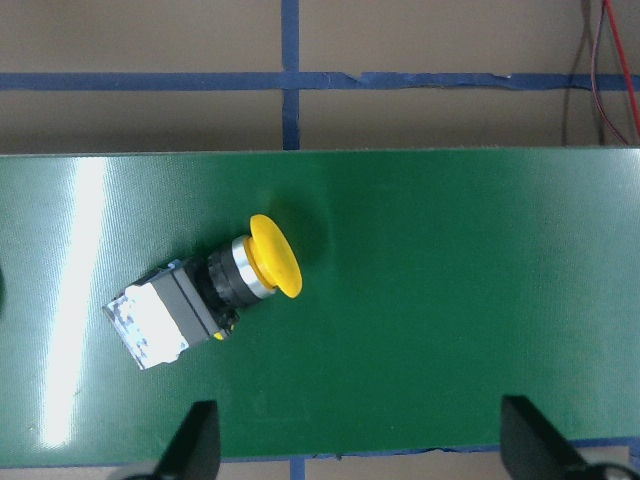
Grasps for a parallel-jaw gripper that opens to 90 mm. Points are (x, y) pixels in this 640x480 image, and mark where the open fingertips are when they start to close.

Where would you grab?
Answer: [[169, 235], [240, 352]]

